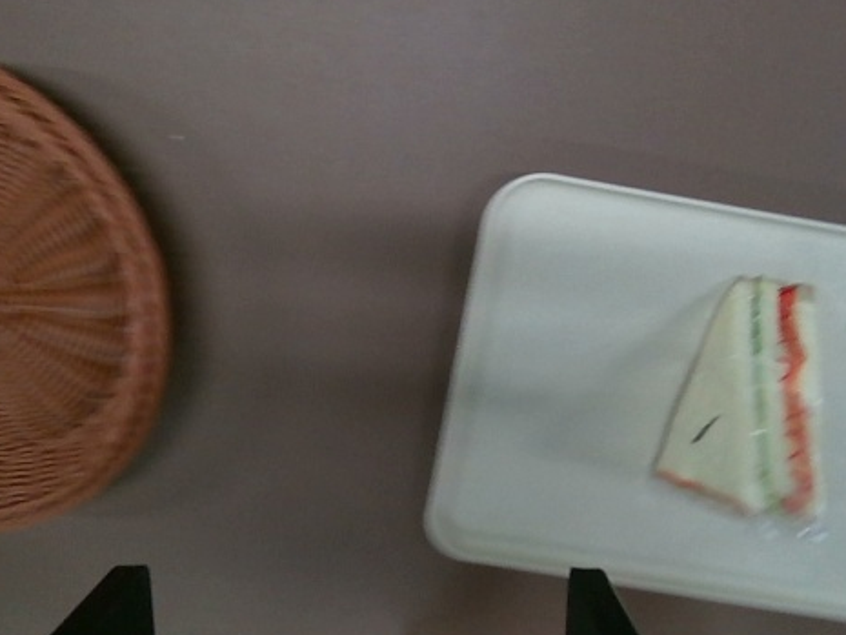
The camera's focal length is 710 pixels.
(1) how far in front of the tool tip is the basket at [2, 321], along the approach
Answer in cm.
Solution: 29 cm.
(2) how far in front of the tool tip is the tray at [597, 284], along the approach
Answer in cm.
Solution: 28 cm.
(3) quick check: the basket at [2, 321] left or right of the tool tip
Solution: Left.
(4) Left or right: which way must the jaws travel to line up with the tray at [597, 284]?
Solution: Right.
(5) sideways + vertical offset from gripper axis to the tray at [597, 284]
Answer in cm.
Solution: 12 cm right, 5 cm up.
